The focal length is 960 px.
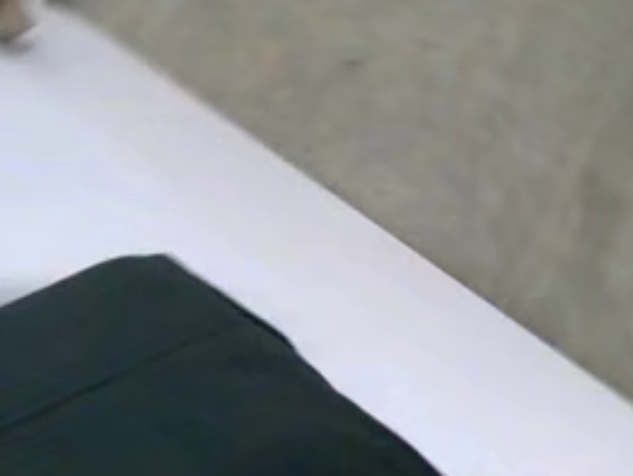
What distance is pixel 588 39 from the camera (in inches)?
25.38

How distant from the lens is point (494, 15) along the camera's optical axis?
0.689 meters

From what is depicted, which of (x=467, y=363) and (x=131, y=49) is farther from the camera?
(x=131, y=49)

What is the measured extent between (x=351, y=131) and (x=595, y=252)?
0.749 ft

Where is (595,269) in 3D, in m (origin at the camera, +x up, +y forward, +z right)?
(-0.022, 0.650, 0.195)

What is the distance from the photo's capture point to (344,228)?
0.717 metres

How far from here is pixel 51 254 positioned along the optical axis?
491 millimetres

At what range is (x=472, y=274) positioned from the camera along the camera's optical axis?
71.0 cm

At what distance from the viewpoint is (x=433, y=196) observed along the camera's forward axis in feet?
2.391

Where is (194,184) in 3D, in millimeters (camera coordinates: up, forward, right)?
(37, 665, -81)

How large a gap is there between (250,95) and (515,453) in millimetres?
445

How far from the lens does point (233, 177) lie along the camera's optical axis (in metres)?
0.714

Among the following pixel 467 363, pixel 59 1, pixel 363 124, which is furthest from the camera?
pixel 59 1

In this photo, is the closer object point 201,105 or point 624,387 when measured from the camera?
point 624,387

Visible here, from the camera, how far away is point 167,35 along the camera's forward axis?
35.25 inches

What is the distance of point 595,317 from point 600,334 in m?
0.012

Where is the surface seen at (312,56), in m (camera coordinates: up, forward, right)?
(0.151, 0.793, -0.002)

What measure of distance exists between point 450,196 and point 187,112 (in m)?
0.243

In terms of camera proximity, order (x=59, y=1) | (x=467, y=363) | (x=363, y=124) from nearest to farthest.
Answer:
(x=467, y=363) → (x=363, y=124) → (x=59, y=1)

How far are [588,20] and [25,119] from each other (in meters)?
0.385

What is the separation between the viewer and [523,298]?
68.5 centimetres

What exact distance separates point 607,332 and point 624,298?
0.027 meters
